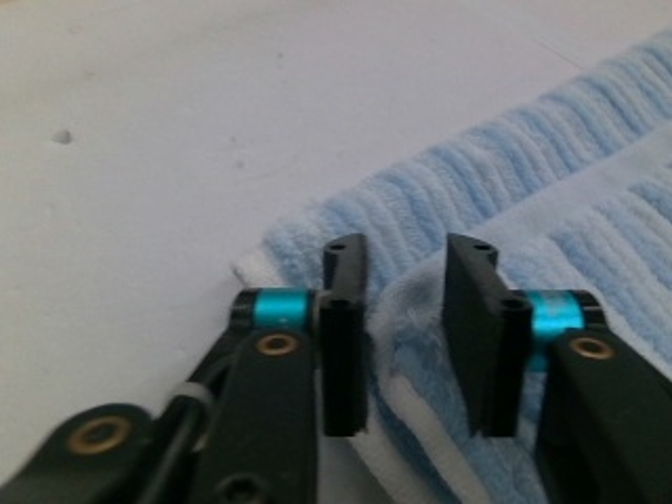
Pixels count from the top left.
depth from camera for the point at (605, 215)
In this image, the depth of the point at (605, 215) is roughly 123 mm.
If you measured from the camera, how much farther would the point at (292, 148) be than the point at (276, 278)?
The camera's distance to the point at (292, 148) is greater than its distance to the point at (276, 278) by 53 mm.
How much distance separates the camera from the point at (362, 322)?
The range from the camera to the point at (362, 322) is 77 mm.
What's the camera's distance to the point at (620, 341)?
The estimated depth of the point at (620, 341) from the camera is 67 mm.
What is the distance between the camera and the point at (448, 347)?
The point at (448, 347) lies at roughly 93 mm from the camera.
Could you check if the point at (494, 232) is closer to the camera than 200 mm?
yes
From the point at (292, 148), how far is the point at (494, 232)?
The point at (494, 232) lies at a distance from the point at (292, 148) of about 75 mm.
